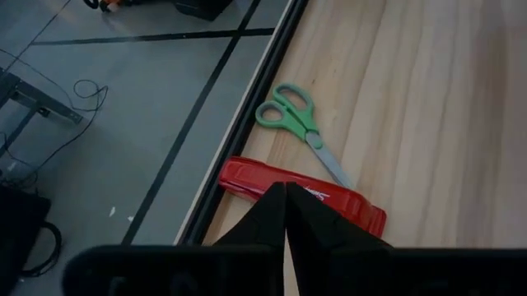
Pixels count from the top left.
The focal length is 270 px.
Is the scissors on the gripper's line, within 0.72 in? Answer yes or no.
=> No
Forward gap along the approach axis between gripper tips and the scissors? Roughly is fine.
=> 9 in
